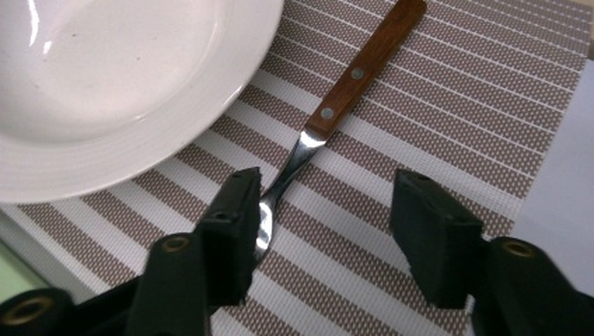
> At what distance from the camera does the handle located at (364,63) appear? In centimeters, please. Round it.
~16 centimeters
> Need depth of the plate located at (105,77) from the camera. In centimeters, please. Round it.
~18 centimeters
> Answer this for the image: pixel (449,151) closer to the camera than pixel (275,74)?
Yes
> From the camera, how far is pixel (109,52)? In centimeters, please. Round it.
~18 centimeters
> Depth estimate for pixel (563,252), please. In centimeters, please. Round it.
~13 centimeters
> Pixel (342,21) — depth? In centimeters, please. Round it.
~18 centimeters
